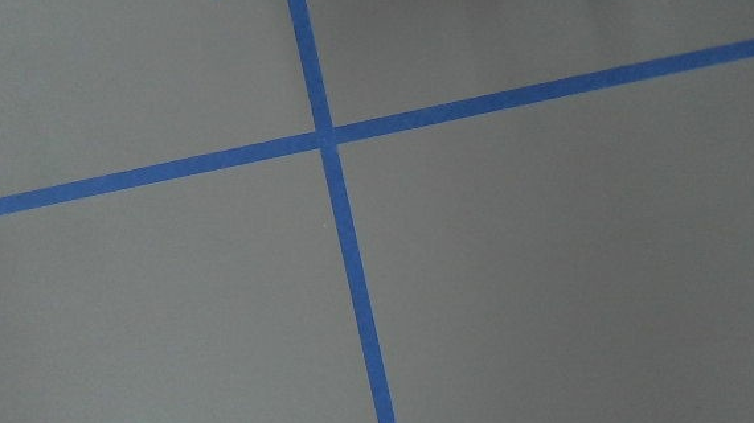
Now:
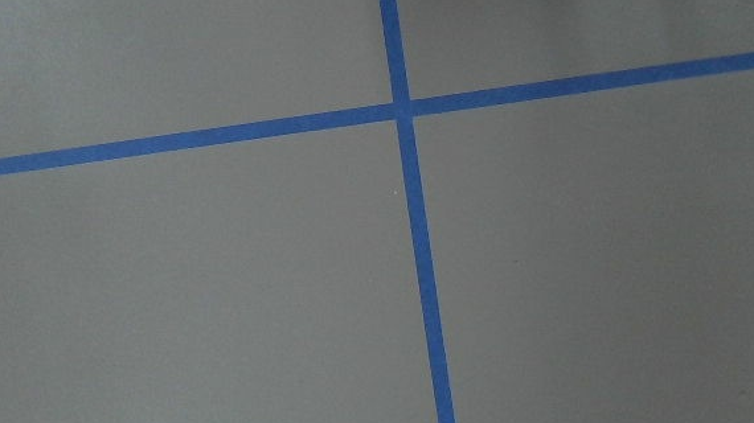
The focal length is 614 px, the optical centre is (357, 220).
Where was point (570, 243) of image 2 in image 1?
[510, 265]
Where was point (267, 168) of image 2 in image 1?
[190, 208]
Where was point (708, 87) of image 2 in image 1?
[644, 93]
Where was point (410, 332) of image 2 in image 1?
[351, 367]
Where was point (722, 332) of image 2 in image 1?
[672, 345]
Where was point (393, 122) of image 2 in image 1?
[317, 151]
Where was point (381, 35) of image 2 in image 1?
[298, 60]
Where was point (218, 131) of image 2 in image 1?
[135, 173]
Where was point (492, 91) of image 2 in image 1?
[418, 112]
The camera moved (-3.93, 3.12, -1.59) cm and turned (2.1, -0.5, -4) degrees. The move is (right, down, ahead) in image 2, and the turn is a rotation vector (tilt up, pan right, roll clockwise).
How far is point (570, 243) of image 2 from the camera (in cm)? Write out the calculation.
Match in image 1: (510, 265)
Lens distortion: small
Without the rotation = (510, 265) rotated by (-2.1, 0.5, 4) degrees = (512, 299)
Disparity in x = 512 − 570 = -58 px
Pixels from centre = 512 − 357 = 155 px
Depth = (focal length × move right − pixels from centre × move ahead) ÷ disparity = (614 × (-3.93) − 155 × (-1.59)) ÷ (-58) = (-2413.02 − (-246.45)) ÷ (-58) = -2166.57 ÷ (-58) = 37.4 cm
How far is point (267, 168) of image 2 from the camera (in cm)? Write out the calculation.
Match in image 1: (190, 208)
Lens distortion: small
Without the rotation = (190, 208) rotated by (-2.1, 0.5, 4) degrees = (196, 219)
Disparity in x = 196 − 267 = -71 px
Pixels from centre = 196 − 357 = -161 px
Depth = (focal length × move right − pixels from centre × move ahead) ÷ disparity = (614 × (-3.93) − (-161) × (-1.59)) ÷ (-71) = (-2413.02 − 255.99) ÷ (-71) = -2669.01 ÷ (-71) = 37.6 cm
